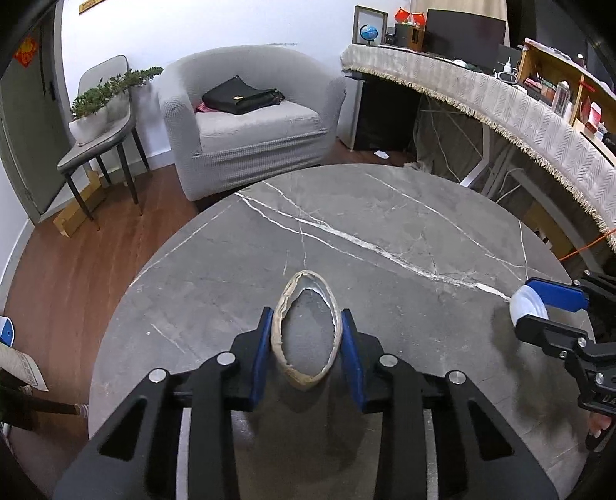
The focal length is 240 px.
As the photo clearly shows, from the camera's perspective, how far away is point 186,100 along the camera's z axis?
0.548 metres

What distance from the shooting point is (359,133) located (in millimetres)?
1288

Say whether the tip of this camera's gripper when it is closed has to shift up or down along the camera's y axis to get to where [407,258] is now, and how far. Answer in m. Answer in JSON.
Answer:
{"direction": "up", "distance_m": 0.032}

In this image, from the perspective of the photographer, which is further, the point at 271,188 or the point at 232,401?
the point at 271,188

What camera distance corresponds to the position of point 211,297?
0.137 meters

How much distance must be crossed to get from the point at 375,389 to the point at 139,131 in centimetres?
159.2

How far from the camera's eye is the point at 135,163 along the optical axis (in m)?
1.128

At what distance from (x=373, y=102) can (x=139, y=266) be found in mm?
1451

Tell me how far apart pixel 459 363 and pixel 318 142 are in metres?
0.965

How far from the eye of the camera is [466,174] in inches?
42.19

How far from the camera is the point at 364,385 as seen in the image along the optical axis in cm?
7.0

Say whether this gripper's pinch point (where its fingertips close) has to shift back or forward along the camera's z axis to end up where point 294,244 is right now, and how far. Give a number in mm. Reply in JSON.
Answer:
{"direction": "forward", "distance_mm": 37}

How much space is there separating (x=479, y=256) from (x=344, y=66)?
1.517m

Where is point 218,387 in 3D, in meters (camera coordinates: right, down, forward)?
(-0.028, 0.042, 0.063)

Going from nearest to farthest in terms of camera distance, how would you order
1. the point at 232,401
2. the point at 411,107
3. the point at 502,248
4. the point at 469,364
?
1. the point at 232,401
2. the point at 469,364
3. the point at 502,248
4. the point at 411,107

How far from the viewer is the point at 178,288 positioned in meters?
0.139

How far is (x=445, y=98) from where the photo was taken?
2.143 feet

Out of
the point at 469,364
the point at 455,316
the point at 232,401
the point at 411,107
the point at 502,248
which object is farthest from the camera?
the point at 411,107

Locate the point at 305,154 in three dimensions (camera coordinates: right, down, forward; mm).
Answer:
(0, -419, 925)

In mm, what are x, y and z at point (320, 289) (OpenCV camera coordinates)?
(9, 21, 142)

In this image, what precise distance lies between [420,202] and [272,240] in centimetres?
14.8

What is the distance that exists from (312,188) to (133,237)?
101.1cm

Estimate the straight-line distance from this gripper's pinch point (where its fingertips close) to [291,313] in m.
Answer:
0.008

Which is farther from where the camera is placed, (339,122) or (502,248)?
(339,122)

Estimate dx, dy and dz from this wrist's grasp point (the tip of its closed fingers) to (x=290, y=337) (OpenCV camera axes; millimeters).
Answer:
(-8, 11, -7)

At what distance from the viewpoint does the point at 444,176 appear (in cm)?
122.7
